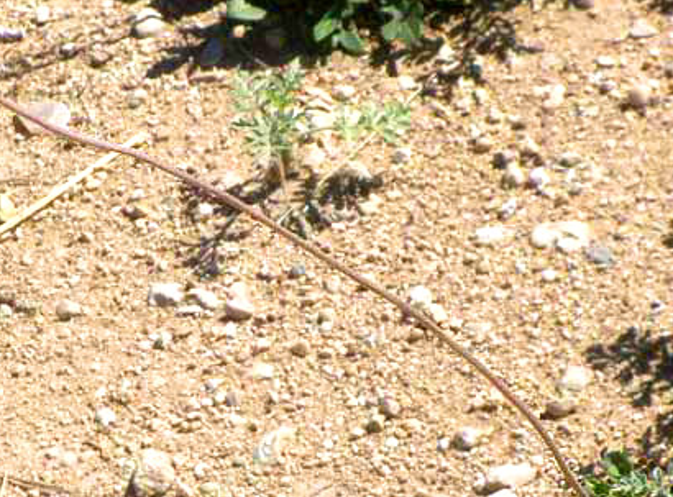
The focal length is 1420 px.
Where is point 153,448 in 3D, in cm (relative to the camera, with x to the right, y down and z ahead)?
(-39, 42, 299)

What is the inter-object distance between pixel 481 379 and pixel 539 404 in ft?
0.43

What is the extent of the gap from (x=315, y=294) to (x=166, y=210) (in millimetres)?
444

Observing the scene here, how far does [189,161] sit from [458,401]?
35.9 inches

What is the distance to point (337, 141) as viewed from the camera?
3.42 m

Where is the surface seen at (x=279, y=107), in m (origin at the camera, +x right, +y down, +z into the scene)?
(-0.13, -0.32, 3.27)

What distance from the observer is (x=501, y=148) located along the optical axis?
11.0 feet

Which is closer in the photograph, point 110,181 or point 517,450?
point 517,450

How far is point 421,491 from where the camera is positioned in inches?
114

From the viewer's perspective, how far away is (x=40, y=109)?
3.55 metres

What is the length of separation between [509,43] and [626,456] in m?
1.18

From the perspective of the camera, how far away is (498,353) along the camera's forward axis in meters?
3.04

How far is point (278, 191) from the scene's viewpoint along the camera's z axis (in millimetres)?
3349

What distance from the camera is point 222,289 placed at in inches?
126

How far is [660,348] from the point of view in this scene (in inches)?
118

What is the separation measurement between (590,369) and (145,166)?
3.90 ft

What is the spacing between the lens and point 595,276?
3118mm

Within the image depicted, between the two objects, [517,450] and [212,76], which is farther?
[212,76]

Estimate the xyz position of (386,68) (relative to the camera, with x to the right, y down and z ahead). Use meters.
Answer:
(0.12, -0.45, 3.54)

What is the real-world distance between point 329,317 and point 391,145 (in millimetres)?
493
